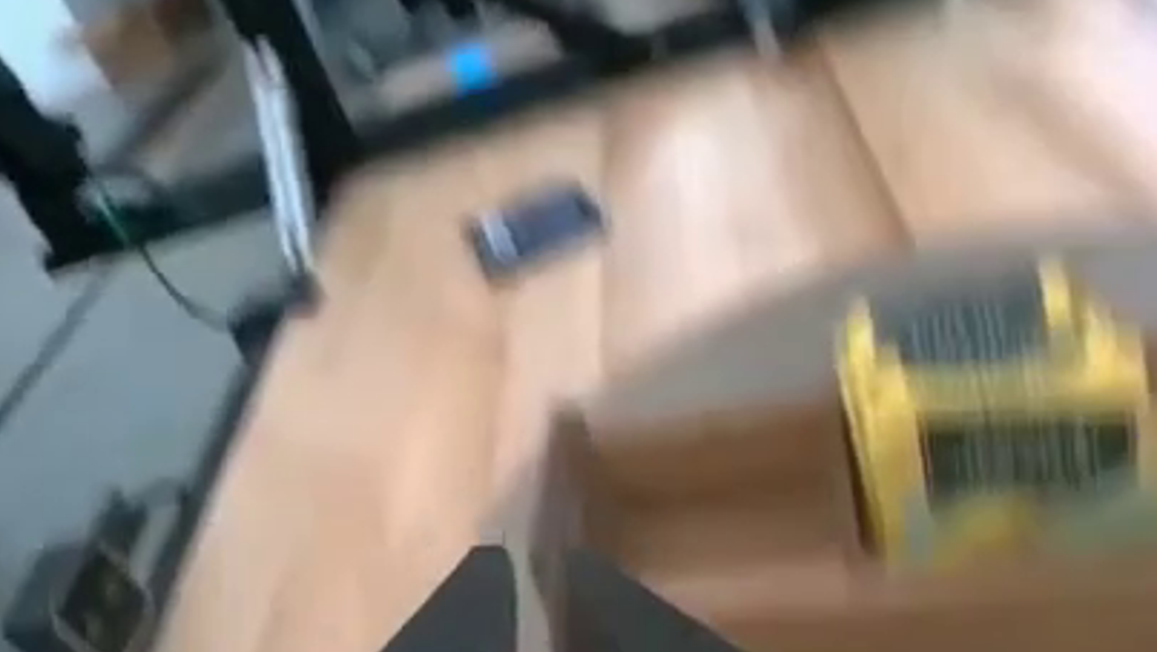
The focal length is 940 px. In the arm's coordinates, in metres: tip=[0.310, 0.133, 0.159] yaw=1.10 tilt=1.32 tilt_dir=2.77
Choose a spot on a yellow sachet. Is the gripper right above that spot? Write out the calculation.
Yellow sachet: at (1017, 423)
Going straight down, the gripper lands: below the picture
Gap right in the picture ≈ 0.095 m
Gap up in the picture ≈ 0.095 m
Picture right, in the arm's axes = (cos(yaw), sin(yaw)) = (cos(1.10), sin(1.10)) = (0.454, 0.891)
Picture up, in the arm's axes = (-sin(yaw), cos(yaw)) = (-0.891, 0.454)
Move = gap right * picture right + gap up * picture up = 0.095 * (0.454, 0.891) + 0.095 * (-0.891, 0.454) = (-0.042, 0.128) m
Target = tip + move = (0.310, 0.133) + (-0.042, 0.128) = (0.268, 0.261) m
Distance to move = sqrt((-0.042)^2 + 0.128^2) = 0.135 m
Lined up (within 0.02 m)? 0.135 >= 0.02, so no
